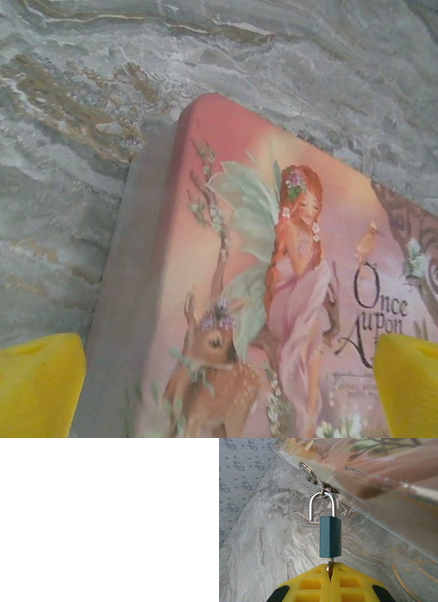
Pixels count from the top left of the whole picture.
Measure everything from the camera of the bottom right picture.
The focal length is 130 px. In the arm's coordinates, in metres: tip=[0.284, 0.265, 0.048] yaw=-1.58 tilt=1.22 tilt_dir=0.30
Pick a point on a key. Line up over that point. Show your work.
Key: at (329, 569)
Where the gripper would land: (355, 579)
Offset right in the image ≈ 0.008 m (measured in the arm's xy plane; from this camera angle, the point appears left of the landing spot)
Offset up in the image ≈ -0.004 m
Image right, in the arm's axes = (cos(yaw), sin(yaw)) = (cos(-1.58), sin(-1.58)) = (-0.009, -1.000)
Image up, in the arm's axes = (-sin(yaw), cos(yaw)) = (1.000, -0.009)
Move = offset right × image right + offset up × image up = 0.008 × (-0.009, -1.000) + (-0.004) × (1.000, -0.009) = (-0.004, -0.008) m
Goal = tip + move = (0.284, 0.265) + (-0.004, -0.008) = (0.280, 0.257) m
Distance to move = √((-0.004)² + (-0.008)²) = 0.009 m
Already lined up (within 0.02 m)? 0.009 < 0.02, so yes
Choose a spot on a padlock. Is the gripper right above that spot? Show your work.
Padlock: at (330, 536)
Where the gripper would land: (355, 579)
Offset right in the image ≈ 0.018 m (measured in the arm's xy plane; from this camera angle, the point appears left of the landing spot)
Offset up in the image ≈ 0.011 m
Image right, in the arm's axes = (cos(yaw), sin(yaw)) = (cos(-1.58), sin(-1.58)) = (-0.009, -1.000)
Image up, in the arm's axes = (-sin(yaw), cos(yaw)) = (1.000, -0.009)
Move = offset right × image right + offset up × image up = 0.018 × (-0.009, -1.000) + 0.011 × (1.000, -0.009) = (0.011, -0.018) m
Goal = tip + move = (0.284, 0.265) + (0.011, -0.018) = (0.295, 0.247) m
Distance to move = √(0.011² + (-0.018)²) = 0.021 m
Lined up (within 0.02 m)? 0.021 ≥ 0.02, so no
